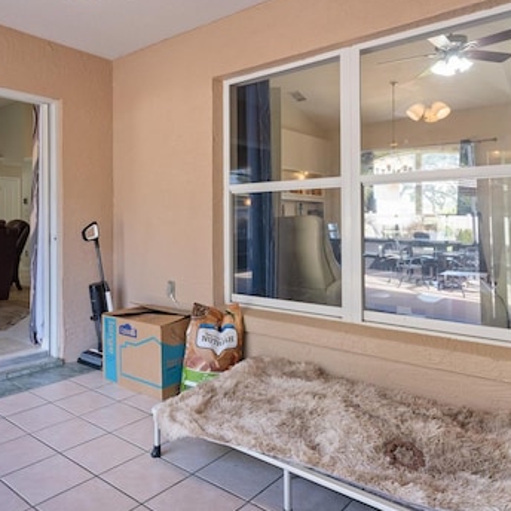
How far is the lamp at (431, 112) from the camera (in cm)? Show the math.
Endpoints: (405, 114), (451, 110)
Actual span ≈ 26.5 cm
Span in the image = √((451 − 405)² + (114 − 110)²) = 46 px
Focal length ≈ 440 px
Depth = focal length × actual span / span in the image = 440 × 26.5 / 46 = 253.5 cm
